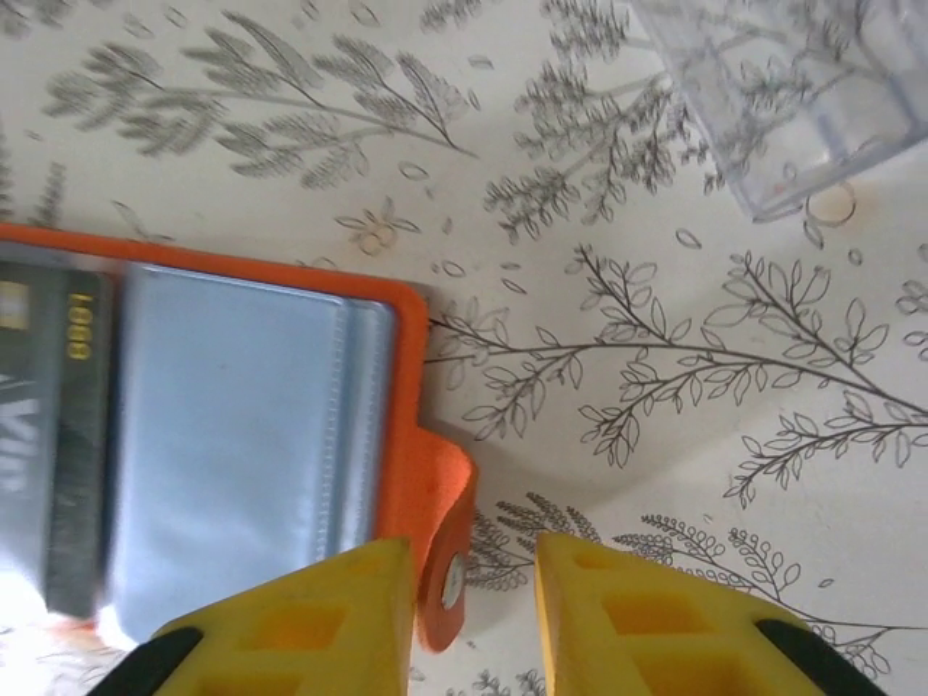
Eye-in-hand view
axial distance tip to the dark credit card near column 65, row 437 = 1.7 inches
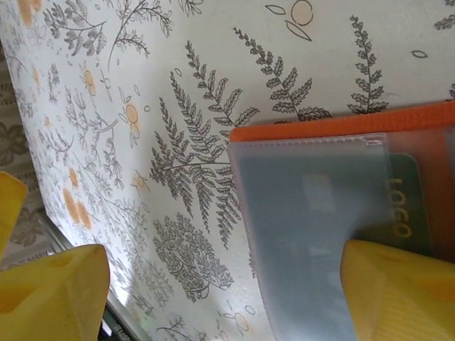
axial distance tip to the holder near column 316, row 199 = 0.4 inches
